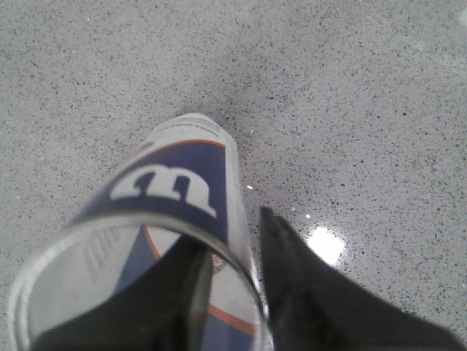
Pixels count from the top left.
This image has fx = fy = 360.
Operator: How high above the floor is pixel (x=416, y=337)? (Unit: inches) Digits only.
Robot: 9.8
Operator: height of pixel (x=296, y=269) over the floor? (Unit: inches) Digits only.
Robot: 8.8
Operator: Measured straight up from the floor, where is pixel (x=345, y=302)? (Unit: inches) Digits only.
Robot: 9.4
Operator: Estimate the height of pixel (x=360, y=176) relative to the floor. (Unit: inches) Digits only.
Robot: 0.0
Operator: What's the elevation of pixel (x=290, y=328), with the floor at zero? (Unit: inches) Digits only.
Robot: 8.9
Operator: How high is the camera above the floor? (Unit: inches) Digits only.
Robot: 12.3
